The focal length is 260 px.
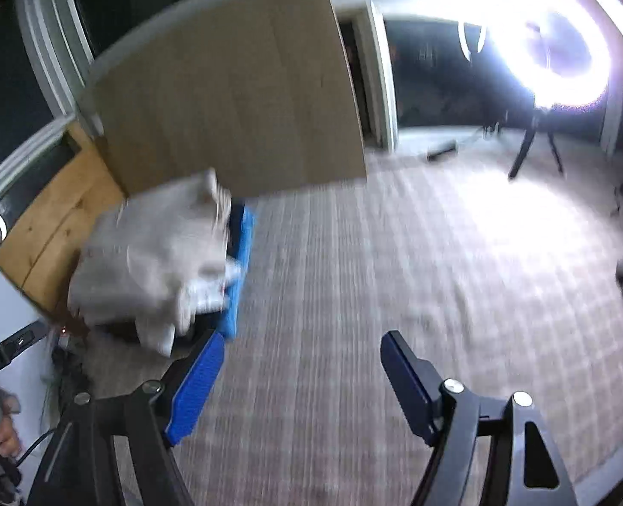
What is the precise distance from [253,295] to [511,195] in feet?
1.911

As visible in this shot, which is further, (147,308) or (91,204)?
(91,204)

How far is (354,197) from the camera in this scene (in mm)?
537

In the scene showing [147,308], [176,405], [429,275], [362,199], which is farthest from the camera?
[362,199]

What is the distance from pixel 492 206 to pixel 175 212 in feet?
1.897

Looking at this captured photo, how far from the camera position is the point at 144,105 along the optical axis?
368 mm

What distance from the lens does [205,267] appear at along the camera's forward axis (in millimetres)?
312

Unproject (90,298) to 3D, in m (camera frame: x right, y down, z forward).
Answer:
(-0.286, 0.056, 0.248)

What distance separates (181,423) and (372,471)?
0.272 meters

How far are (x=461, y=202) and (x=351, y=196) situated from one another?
0.231m

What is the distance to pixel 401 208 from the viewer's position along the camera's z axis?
0.486 meters

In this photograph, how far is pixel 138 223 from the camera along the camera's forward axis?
328 mm

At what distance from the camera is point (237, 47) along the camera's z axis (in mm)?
332

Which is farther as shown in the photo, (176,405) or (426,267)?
(426,267)

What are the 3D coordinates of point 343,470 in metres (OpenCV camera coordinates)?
(0.040, 0.246, 0.224)

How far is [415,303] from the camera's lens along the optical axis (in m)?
0.350

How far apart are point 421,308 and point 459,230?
0.581 feet

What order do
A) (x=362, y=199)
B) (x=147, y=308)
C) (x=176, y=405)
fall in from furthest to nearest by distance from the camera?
(x=362, y=199) → (x=147, y=308) → (x=176, y=405)

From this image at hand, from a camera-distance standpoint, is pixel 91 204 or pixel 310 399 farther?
pixel 91 204

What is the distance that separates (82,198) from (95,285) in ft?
1.180

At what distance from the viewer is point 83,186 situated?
0.429 meters

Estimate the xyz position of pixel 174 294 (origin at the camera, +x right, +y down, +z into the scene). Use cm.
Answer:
(-14.9, 4.4, 25.6)

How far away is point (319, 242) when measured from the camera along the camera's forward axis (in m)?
0.473
